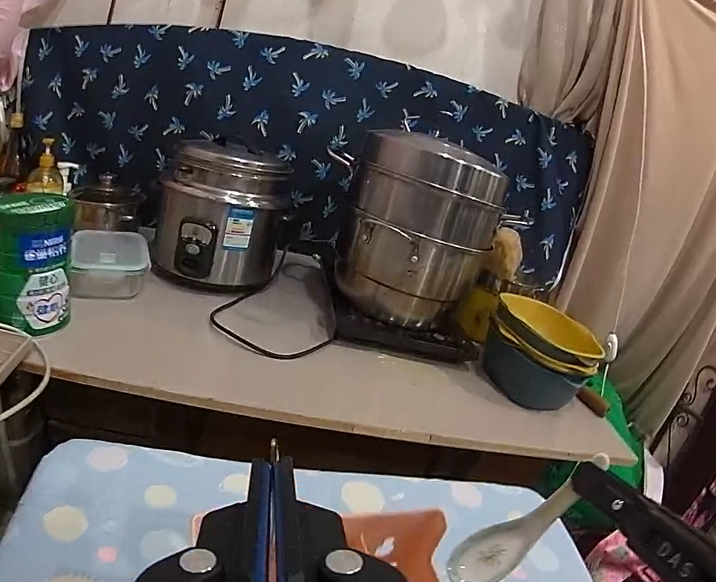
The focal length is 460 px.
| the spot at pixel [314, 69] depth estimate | 37.2 inches |
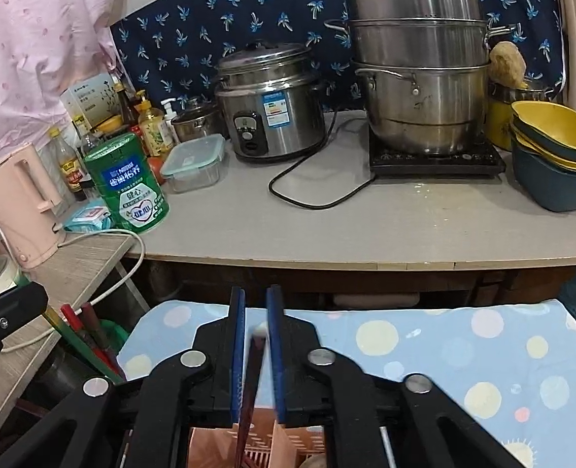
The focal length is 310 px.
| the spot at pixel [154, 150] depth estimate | 33.7 inches |
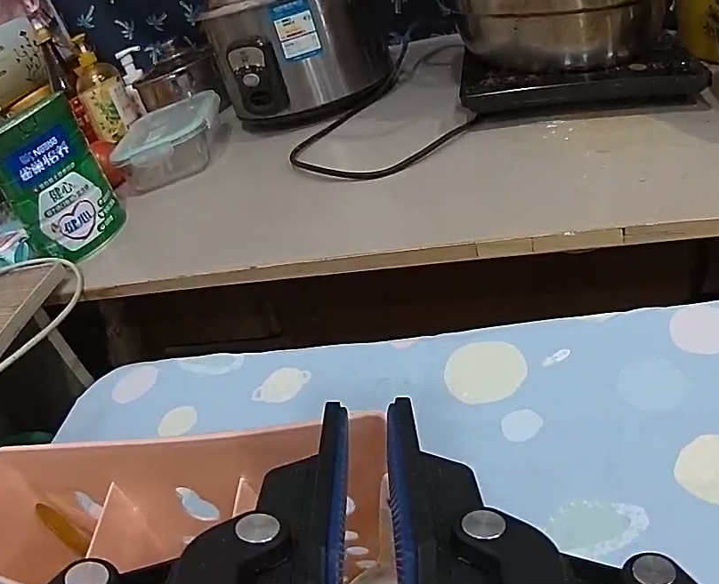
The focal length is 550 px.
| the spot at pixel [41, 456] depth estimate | 7.9 inches |
